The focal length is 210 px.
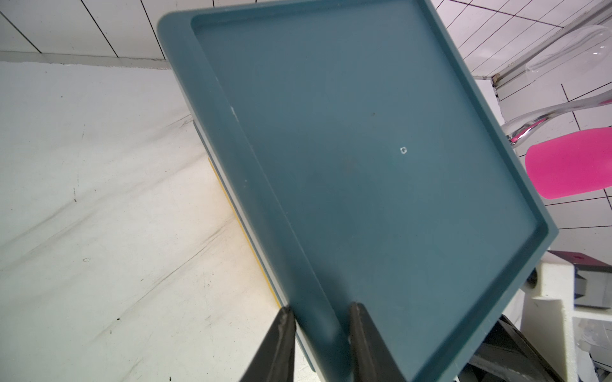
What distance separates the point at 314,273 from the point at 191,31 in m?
0.110

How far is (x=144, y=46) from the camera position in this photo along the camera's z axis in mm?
295

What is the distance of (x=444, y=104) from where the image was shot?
14.6cm

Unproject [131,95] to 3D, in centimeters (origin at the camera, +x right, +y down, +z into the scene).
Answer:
(-24.2, -12.0, 28.3)

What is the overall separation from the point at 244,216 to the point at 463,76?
174 millimetres

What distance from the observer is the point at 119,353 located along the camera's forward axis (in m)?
0.229

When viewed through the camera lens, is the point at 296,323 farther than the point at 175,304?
No

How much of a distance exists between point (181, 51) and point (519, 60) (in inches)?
31.23

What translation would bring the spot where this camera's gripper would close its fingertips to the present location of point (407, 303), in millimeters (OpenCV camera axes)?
(46, 2, 12)

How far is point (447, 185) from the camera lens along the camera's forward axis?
0.132 meters

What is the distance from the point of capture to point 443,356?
4.16 inches

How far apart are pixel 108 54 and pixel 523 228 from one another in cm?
48.8

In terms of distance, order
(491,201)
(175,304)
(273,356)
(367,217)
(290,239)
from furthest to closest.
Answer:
(175,304) → (491,201) → (367,217) → (290,239) → (273,356)

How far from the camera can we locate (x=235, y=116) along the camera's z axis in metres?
0.091

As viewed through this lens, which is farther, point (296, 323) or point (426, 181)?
point (426, 181)

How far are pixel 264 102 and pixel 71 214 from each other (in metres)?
0.288

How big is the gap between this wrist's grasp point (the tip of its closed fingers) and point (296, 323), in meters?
0.012

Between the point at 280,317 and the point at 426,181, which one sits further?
the point at 426,181

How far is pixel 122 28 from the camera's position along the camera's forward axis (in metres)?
0.270

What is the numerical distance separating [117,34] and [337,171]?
35.8 centimetres

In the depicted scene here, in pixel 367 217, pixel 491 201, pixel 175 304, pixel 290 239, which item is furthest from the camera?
pixel 175 304

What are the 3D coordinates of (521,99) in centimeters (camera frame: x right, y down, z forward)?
(53.7, -22.5, 55.5)

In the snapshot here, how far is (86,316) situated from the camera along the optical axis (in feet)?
0.742

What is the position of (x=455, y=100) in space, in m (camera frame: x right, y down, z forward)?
(0.098, -0.059, 0.150)

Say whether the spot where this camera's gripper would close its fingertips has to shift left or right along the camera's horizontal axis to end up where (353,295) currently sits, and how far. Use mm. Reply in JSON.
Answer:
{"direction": "right", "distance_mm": 18}

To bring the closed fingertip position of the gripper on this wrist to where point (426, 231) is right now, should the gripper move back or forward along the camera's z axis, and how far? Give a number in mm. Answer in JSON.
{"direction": "forward", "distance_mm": 25}

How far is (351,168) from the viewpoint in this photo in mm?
113
